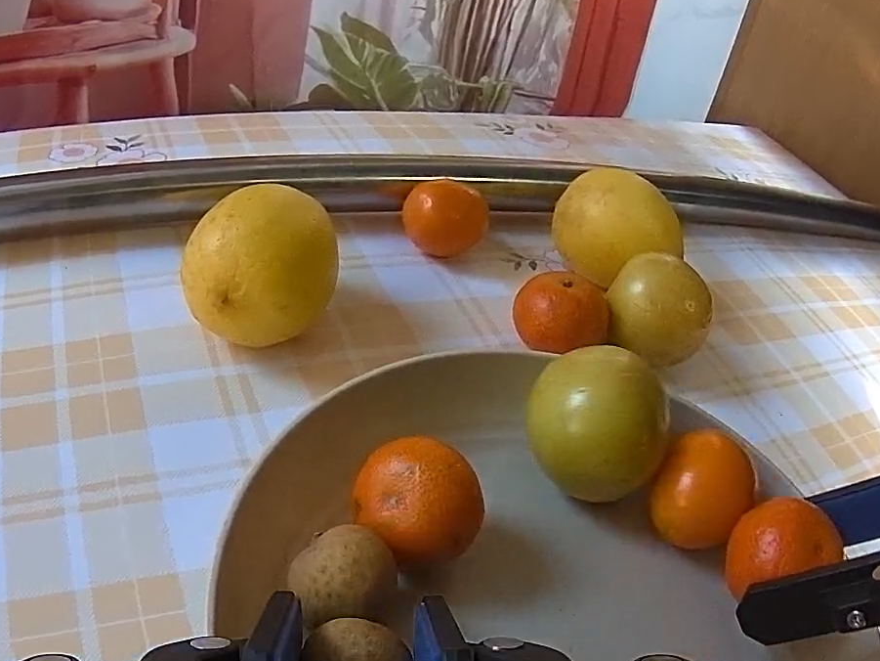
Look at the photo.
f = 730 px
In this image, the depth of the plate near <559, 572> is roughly 21 centimetres.
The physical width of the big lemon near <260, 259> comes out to 5 centimetres.
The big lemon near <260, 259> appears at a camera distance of 23 centimetres.
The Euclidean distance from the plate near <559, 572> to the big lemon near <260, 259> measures 13 centimetres.
